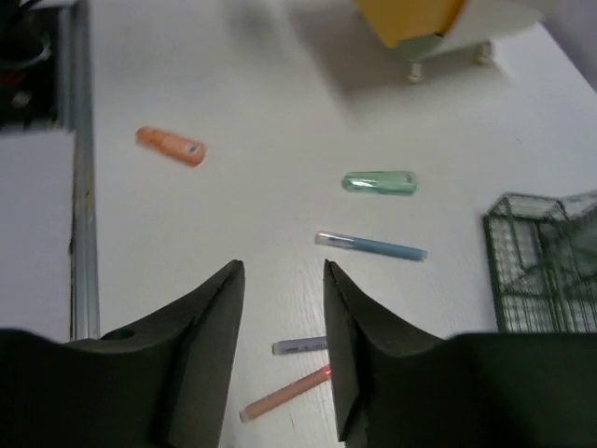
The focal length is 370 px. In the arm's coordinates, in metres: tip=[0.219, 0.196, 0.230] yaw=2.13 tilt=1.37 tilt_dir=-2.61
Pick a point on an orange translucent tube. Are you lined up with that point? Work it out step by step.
Orange translucent tube: pixel (173, 145)
Where the gripper would land if it went straight down: (267, 355)
Offset right in the picture ≈ -0.120 m
Offset up in the picture ≈ 0.227 m
Picture right, in the arm's axes = (cos(yaw), sin(yaw)) = (cos(2.13), sin(2.13)) = (-0.531, 0.848)
Picture up, in the arm's axes = (-sin(yaw), cos(yaw)) = (-0.848, -0.531)
Move = offset right × picture right + offset up × picture up = -0.120 × (-0.531, 0.848) + 0.227 × (-0.848, -0.531) = (-0.129, -0.222) m
Goal = tip + move = (0.219, 0.196) + (-0.129, -0.222) = (0.090, -0.026) m
Length of the move = √((-0.129)² + (-0.222)²) = 0.257 m
Lined up (within 0.02 m)? 0.257 ≥ 0.02, so no
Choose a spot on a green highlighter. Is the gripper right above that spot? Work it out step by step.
Green highlighter: pixel (380, 182)
Where the gripper would land if it went straight down: (267, 355)
Offset right in the picture ≈ 0.122 m
Offset up in the picture ≈ 0.193 m
Picture right, in the arm's axes = (cos(yaw), sin(yaw)) = (cos(2.13), sin(2.13)) = (-0.531, 0.848)
Picture up, in the arm's axes = (-sin(yaw), cos(yaw)) = (-0.848, -0.531)
Move = offset right × picture right + offset up × picture up = 0.122 × (-0.531, 0.848) + 0.193 × (-0.848, -0.531) = (-0.228, 0.001) m
Goal = tip + move = (0.219, 0.196) + (-0.228, 0.001) = (-0.009, 0.197) m
Length of the move = √((-0.228)² + 0.001²) = 0.228 m
Lined up (within 0.02 m)? 0.228 ≥ 0.02, so no
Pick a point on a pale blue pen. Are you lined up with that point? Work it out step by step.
Pale blue pen: pixel (326, 238)
Where the gripper would land if it went straight down: (267, 355)
Offset right in the picture ≈ 0.059 m
Offset up in the picture ≈ 0.120 m
Picture right, in the arm's axes = (cos(yaw), sin(yaw)) = (cos(2.13), sin(2.13)) = (-0.531, 0.848)
Picture up, in the arm's axes = (-sin(yaw), cos(yaw)) = (-0.848, -0.531)
Move = offset right × picture right + offset up × picture up = 0.059 × (-0.531, 0.848) + 0.120 × (-0.848, -0.531) = (-0.133, -0.014) m
Goal = tip + move = (0.219, 0.196) + (-0.133, -0.014) = (0.086, 0.182) m
Length of the move = √((-0.133)² + (-0.014)²) = 0.134 m
Lined up (within 0.02 m)? 0.134 ≥ 0.02, so no
